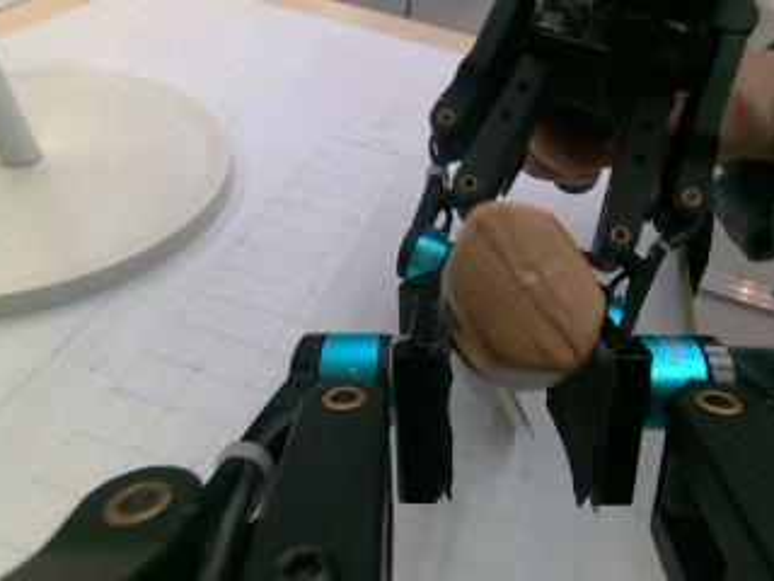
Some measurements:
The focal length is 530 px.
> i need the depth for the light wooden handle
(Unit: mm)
Approx. 80 mm
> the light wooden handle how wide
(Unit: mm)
Approx. 24 mm
